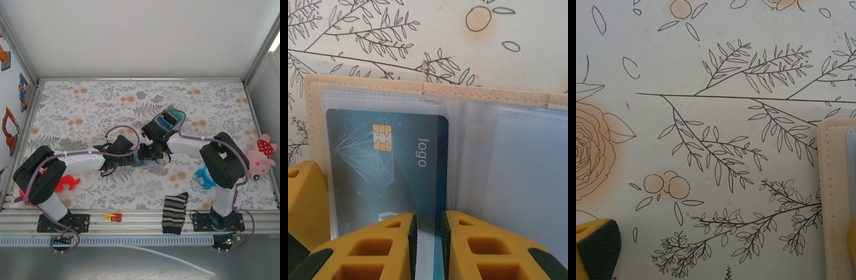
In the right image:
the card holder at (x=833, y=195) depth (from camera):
9.4 centimetres
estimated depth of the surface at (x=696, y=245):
9.9 centimetres
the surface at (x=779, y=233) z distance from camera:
10.0 centimetres
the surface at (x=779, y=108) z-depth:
10.4 centimetres
